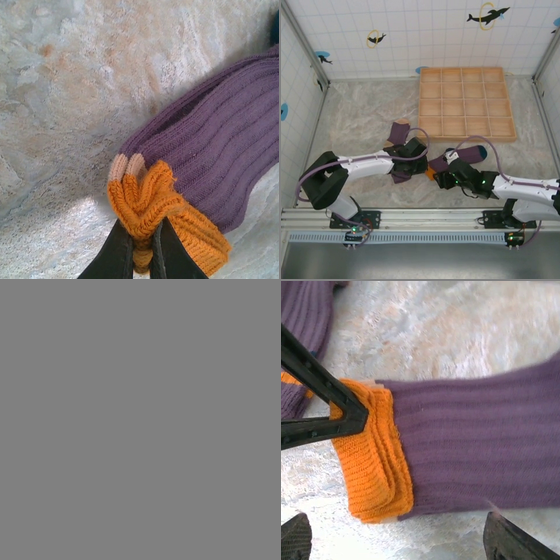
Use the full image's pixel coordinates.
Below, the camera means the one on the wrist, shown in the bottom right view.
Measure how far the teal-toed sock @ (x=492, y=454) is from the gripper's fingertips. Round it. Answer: 0.07 meters
